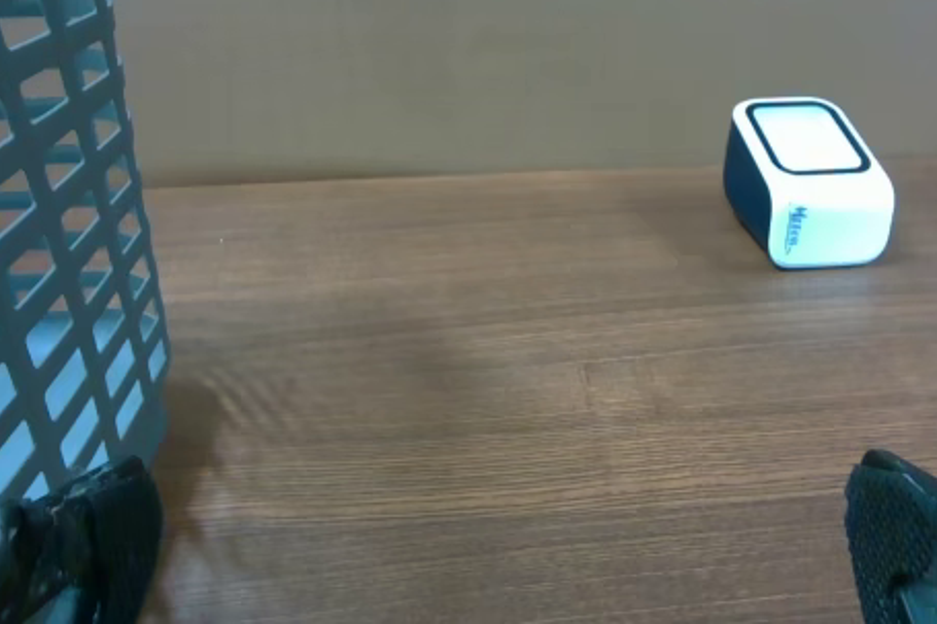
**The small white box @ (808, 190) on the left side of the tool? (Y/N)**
N

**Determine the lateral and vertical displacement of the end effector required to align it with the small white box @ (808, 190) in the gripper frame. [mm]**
201 right / 87 down

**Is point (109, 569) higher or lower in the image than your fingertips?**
lower

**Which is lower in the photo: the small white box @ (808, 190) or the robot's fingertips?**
the robot's fingertips

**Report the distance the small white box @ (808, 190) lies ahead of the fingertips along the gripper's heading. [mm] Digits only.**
353

